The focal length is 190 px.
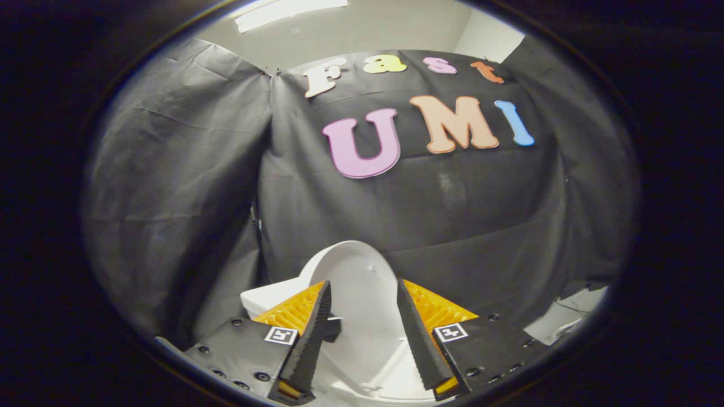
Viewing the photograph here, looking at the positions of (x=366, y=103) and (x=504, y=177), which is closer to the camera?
(x=504, y=177)

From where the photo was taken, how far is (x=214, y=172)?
17.64 inches

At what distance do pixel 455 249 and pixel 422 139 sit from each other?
1.541 ft

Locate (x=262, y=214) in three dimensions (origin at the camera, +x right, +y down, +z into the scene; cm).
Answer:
(-41.0, 1.6, 65.5)

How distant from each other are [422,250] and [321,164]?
0.52m

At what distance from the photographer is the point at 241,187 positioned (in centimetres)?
57.4

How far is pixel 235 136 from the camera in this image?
0.53m

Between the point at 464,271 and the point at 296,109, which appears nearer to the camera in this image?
the point at 464,271

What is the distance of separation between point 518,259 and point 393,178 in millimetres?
645

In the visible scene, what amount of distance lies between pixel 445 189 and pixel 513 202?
1.013ft

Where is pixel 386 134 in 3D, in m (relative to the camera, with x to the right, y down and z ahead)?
(0.073, -0.325, 0.629)

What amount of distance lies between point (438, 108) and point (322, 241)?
74.2 centimetres

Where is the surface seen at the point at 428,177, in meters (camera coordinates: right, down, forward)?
(0.216, -0.132, 0.610)

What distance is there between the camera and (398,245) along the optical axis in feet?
2.03

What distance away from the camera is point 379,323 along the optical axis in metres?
0.36

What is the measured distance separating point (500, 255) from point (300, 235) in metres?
0.78

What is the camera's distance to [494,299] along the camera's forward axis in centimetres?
54.6

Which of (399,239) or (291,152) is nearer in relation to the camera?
(399,239)

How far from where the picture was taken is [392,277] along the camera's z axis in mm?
439

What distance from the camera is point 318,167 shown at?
2.208ft

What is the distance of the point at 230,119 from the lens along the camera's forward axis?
19.90 inches
